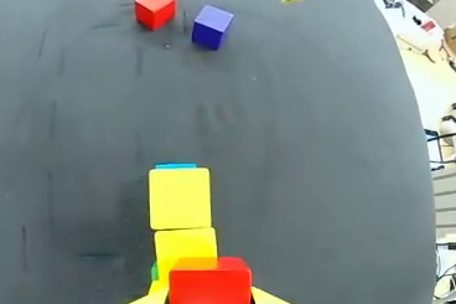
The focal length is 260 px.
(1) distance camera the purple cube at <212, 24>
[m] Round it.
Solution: 0.21m
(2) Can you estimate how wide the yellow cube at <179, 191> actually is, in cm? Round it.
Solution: 3cm
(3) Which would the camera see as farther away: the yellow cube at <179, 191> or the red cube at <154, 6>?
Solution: The red cube
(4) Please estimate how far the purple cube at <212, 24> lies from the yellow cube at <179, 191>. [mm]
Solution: 179mm
